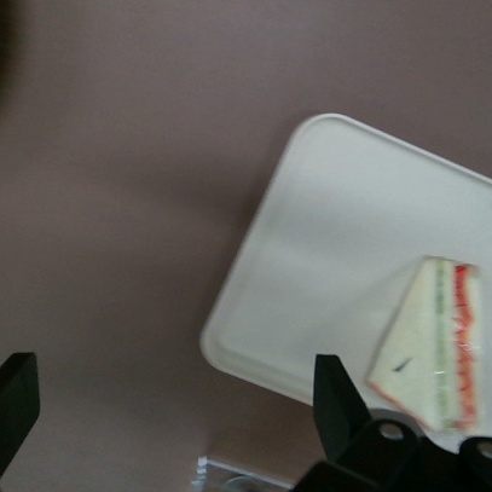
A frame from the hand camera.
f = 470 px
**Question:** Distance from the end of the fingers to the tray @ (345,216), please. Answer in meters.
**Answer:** about 0.289 meters

